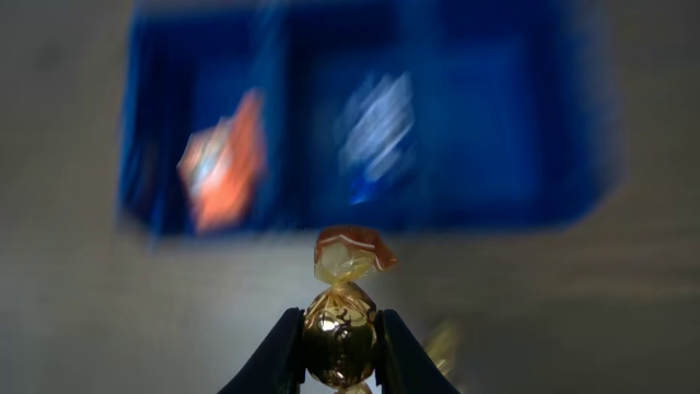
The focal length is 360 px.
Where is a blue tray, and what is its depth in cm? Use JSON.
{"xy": [497, 58], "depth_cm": 30.8}
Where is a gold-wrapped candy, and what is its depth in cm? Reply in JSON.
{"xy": [353, 255], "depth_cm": 9.1}
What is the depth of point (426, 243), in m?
0.29
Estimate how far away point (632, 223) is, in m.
0.28
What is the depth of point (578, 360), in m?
0.26
